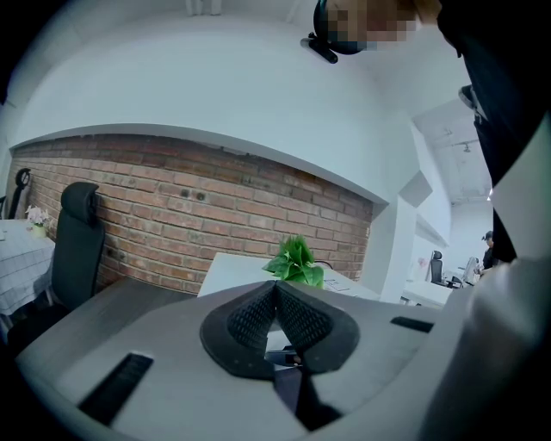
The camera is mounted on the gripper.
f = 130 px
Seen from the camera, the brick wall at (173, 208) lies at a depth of 46.1 cm.
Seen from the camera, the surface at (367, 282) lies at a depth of 72.8 cm.
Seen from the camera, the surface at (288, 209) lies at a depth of 61.6 cm.
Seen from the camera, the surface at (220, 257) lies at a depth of 38.1 cm.
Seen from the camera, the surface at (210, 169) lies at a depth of 50.4 cm.
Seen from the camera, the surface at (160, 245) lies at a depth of 44.2 cm.
